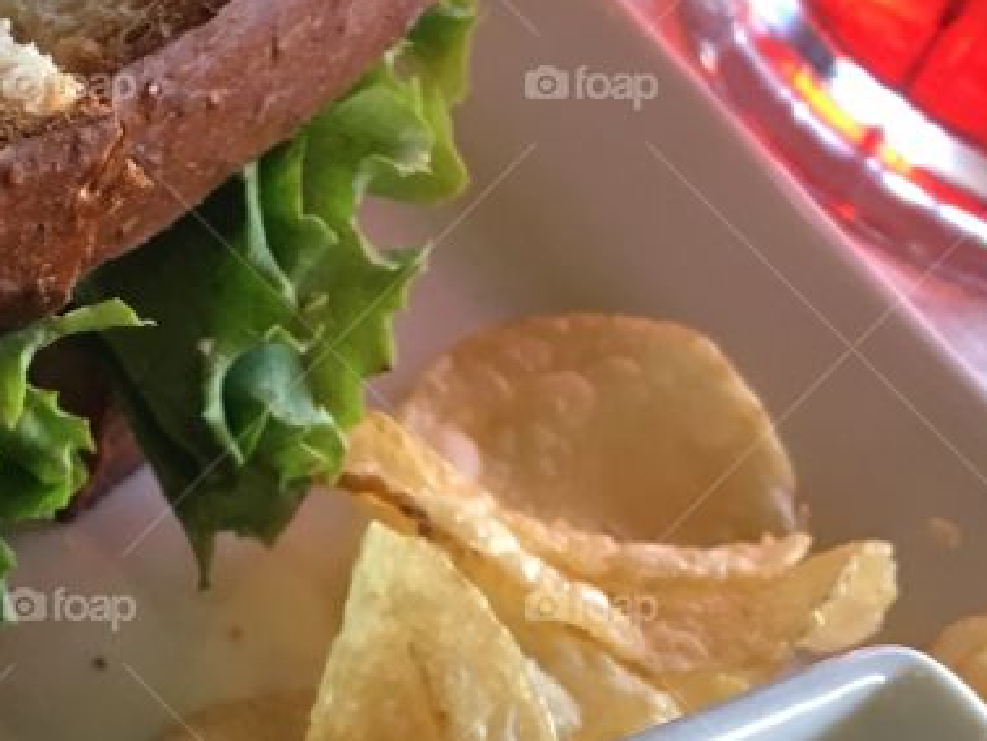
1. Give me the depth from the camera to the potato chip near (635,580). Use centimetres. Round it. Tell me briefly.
I'd estimate 37 cm.
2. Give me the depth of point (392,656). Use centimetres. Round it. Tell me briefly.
I'd estimate 36 cm.
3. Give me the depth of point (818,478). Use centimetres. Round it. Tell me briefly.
I'd estimate 40 cm.
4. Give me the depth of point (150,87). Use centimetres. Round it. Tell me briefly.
I'd estimate 35 cm.
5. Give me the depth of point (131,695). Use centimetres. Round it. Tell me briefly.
I'd estimate 37 cm.
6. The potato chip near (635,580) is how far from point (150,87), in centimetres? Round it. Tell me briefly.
Somewhere around 6 cm.
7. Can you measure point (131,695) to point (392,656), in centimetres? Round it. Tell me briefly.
Looks like 3 cm.
